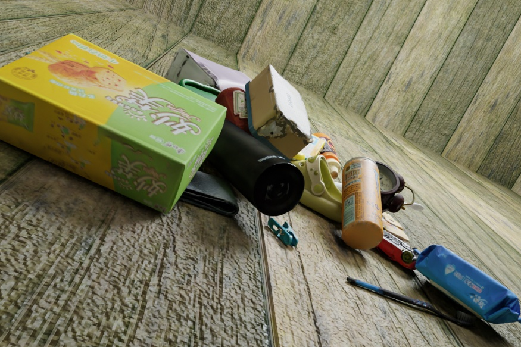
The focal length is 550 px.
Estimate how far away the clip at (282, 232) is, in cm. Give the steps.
Edge pixels: (269, 217), (296, 245)
Physical span across the line of sight ≈ 4.8 cm
Span in the image = √((296 - 269)² + (245 - 217)²) = 39 px
Distance from the camera = focal length · physical span / span in the image = 550 · 4.8 / 39 = 67.7 cm
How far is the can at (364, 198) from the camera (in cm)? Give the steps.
Edge pixels: (362, 157), (362, 249)
Physical span across the line of sight ≈ 13.6 cm
Span in the image = 249 - 157 = 92 px
Distance from the camera = focal length · physical span / span in the image = 550 · 13.6 / 92 = 81.3 cm
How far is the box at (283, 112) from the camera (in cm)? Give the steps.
Edge pixels: (246, 84), (307, 145)
Physical span across the line of sight ≈ 13.4 cm
Span in the image = √((307 - 246)² + (145 - 84)²) = 86 px
Distance from the camera = focal length · physical span / span in the image = 550 · 13.4 / 86 = 85.7 cm
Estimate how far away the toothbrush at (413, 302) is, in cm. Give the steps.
Edge pixels: (346, 280), (474, 323)
Physical span across the line of sight ≈ 16.5 cm
Span in the image = √((474 - 346)² + (323 - 280)²) = 135 px
Distance from the camera = focal length · physical span / span in the image = 550 · 16.5 / 135 = 67.2 cm
